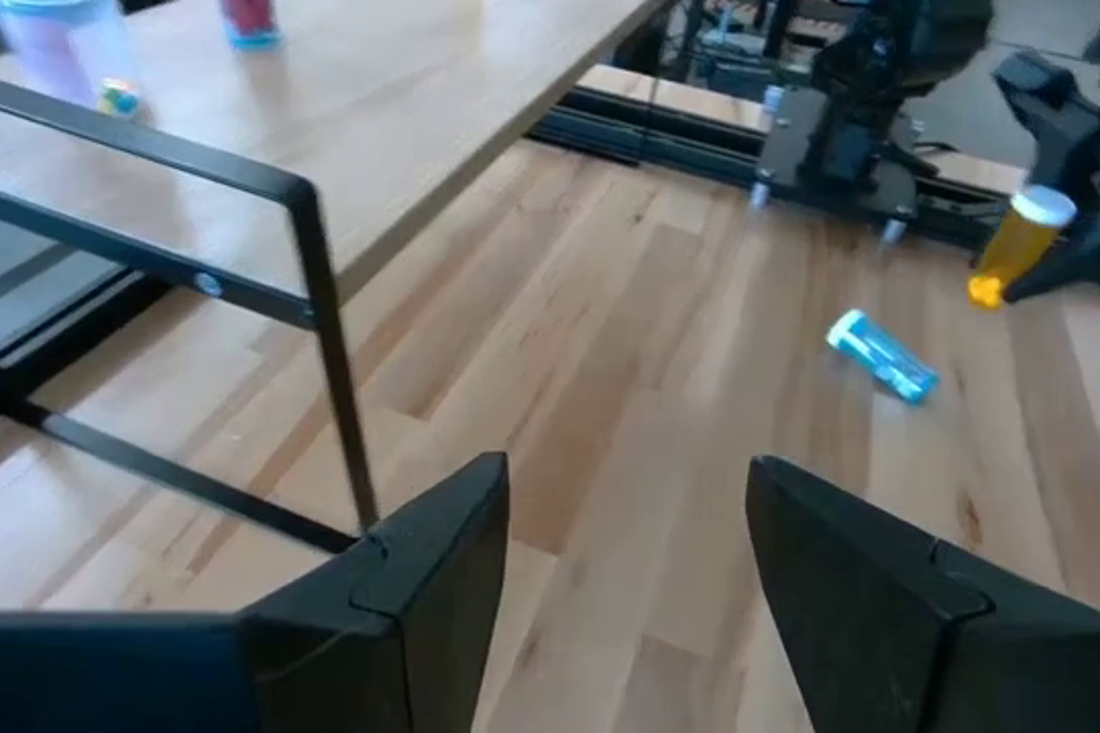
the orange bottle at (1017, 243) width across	0.9 in
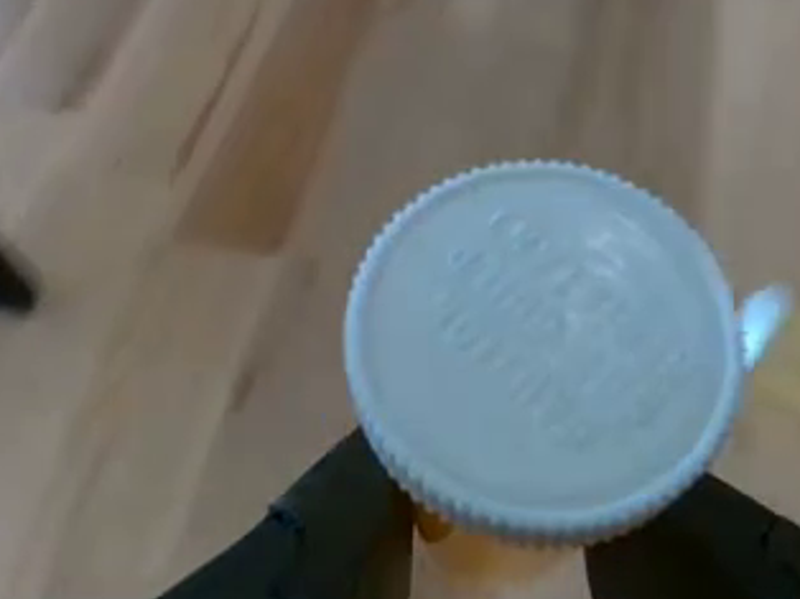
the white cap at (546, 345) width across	1.3 in
